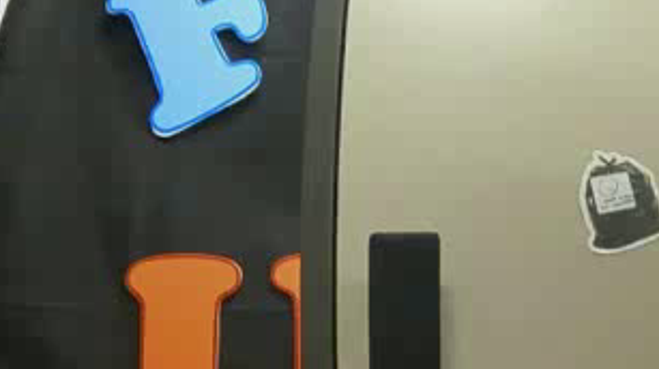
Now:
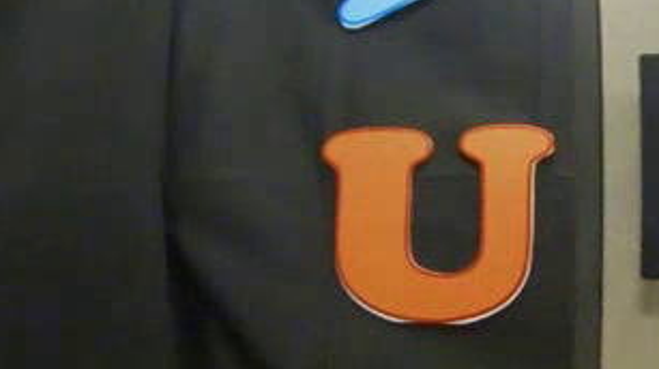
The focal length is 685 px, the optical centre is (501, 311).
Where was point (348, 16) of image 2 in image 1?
[160, 121]
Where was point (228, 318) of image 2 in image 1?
out of view
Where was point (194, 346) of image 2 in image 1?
out of view
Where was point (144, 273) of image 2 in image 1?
out of view
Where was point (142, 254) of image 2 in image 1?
out of view
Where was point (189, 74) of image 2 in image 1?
out of view
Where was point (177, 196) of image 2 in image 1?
out of view
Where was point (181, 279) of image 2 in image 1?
out of view
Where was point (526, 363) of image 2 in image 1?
out of view
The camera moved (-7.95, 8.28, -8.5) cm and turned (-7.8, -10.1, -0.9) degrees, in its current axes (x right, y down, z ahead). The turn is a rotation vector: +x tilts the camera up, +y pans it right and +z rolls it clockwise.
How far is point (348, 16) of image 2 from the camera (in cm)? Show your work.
Match in image 1: (160, 121)
Lens distortion: too large to triangulate
Estimated depth ≈ 88.3 cm
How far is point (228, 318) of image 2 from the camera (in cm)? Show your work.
Match in image 1: out of view, so can't triangulate
Estimated depth ≈ 92.7 cm
